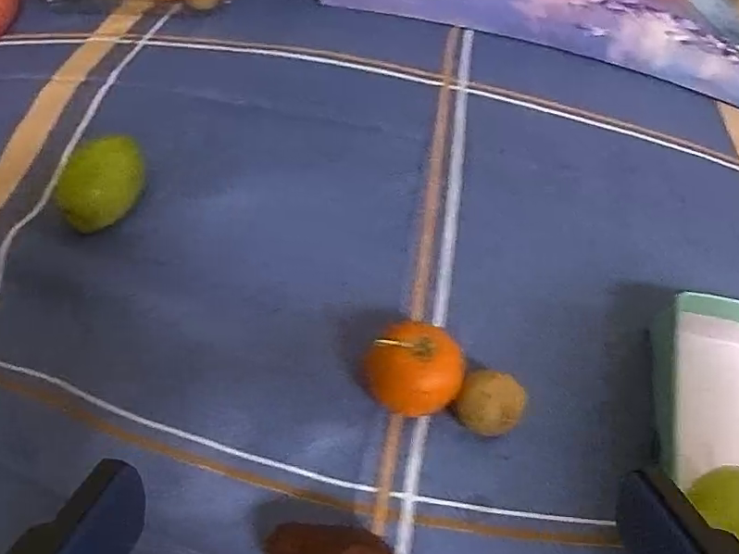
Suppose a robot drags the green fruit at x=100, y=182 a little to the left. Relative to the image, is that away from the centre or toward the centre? away from the centre
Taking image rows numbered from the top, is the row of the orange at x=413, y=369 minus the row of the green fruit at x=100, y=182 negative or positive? positive
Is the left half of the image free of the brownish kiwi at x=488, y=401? yes
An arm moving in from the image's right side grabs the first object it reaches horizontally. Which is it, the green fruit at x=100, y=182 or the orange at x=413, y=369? the orange
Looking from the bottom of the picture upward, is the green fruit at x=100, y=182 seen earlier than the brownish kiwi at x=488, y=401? no
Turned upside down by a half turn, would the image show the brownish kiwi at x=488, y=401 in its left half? yes
